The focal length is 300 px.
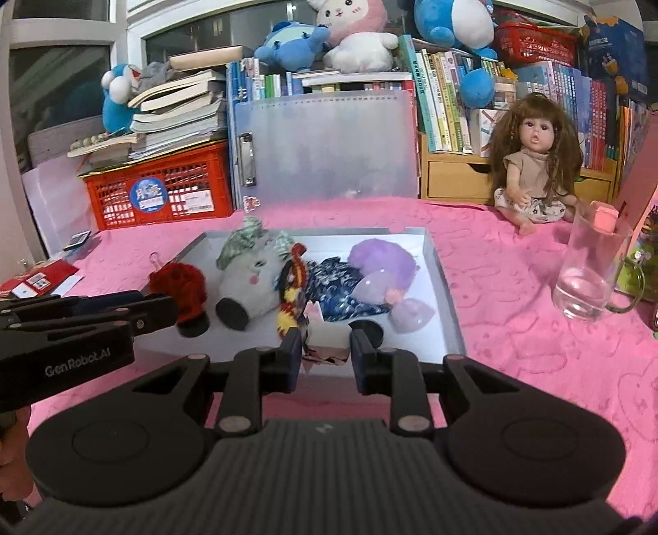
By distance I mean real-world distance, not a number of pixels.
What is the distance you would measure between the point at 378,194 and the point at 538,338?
38.9 cm

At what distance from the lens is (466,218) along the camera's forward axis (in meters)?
0.46

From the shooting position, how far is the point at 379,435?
52 millimetres

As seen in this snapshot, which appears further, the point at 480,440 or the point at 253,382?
the point at 253,382

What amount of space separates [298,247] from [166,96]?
0.43 meters

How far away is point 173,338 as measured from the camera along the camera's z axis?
10.44 inches

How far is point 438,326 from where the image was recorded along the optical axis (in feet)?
0.83

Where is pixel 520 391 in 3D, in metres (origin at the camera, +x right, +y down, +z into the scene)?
(0.049, 0.033, 0.061)

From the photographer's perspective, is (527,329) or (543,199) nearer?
(527,329)

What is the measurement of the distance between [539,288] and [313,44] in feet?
1.84

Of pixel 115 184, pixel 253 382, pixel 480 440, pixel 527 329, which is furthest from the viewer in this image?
pixel 115 184

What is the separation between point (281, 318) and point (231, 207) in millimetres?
394

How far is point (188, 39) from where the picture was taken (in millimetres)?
634

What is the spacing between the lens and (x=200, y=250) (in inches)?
15.41

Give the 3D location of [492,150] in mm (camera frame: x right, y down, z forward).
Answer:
(312, -209, 486)

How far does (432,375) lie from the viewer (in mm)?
84

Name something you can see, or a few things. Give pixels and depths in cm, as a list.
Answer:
- doll [531,165]: 42.2 cm

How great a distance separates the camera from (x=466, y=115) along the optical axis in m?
0.53
